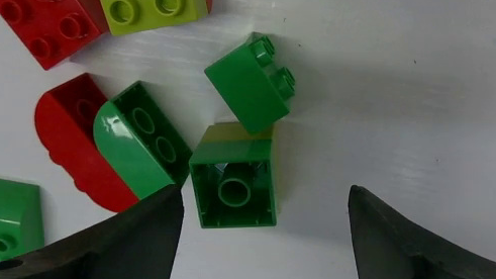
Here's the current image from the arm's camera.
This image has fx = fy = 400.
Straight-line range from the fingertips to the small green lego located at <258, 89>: four centimetres.
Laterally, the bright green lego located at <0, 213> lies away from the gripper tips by thirteen centimetres left.
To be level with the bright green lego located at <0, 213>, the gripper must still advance two centimetres.
